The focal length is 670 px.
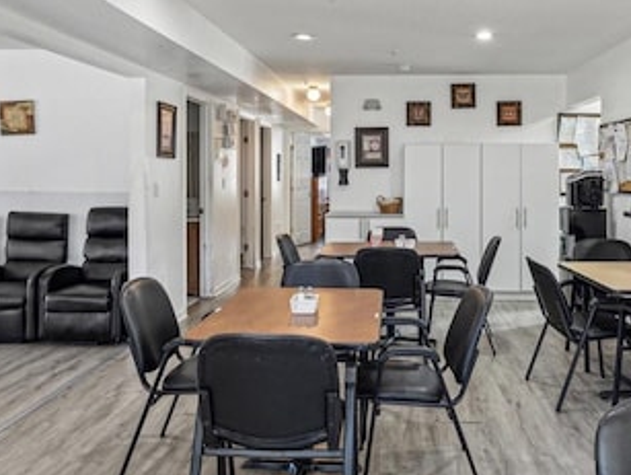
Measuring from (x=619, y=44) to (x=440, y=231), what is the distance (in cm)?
274

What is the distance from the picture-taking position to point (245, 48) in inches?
246

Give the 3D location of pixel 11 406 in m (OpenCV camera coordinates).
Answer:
(-1.80, 0.99, 4.30)

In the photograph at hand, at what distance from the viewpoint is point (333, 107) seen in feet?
26.0

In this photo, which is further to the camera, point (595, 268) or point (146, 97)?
point (146, 97)

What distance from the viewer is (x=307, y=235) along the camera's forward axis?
14.0m

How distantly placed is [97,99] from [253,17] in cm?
198

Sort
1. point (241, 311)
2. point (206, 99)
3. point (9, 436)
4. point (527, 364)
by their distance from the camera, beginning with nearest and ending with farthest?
point (241, 311) → point (9, 436) → point (527, 364) → point (206, 99)

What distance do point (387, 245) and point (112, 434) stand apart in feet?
7.80

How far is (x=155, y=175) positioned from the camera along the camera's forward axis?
590 cm

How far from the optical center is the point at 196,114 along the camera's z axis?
7759 millimetres

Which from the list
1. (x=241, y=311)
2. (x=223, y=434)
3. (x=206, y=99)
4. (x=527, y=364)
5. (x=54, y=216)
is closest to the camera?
(x=223, y=434)

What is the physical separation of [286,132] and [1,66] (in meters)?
6.46

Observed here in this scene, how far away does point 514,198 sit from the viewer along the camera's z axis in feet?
23.9

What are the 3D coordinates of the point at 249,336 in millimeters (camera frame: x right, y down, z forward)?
(-206, 313, 2253)

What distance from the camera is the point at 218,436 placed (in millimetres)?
2455

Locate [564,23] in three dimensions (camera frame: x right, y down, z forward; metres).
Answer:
(1.92, -1.65, 4.93)

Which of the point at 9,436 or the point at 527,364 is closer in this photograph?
the point at 9,436

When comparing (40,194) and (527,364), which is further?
(40,194)

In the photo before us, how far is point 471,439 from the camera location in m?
3.60

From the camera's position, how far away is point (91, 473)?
132 inches

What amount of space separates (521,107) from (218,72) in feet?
12.3

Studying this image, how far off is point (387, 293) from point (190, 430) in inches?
63.1
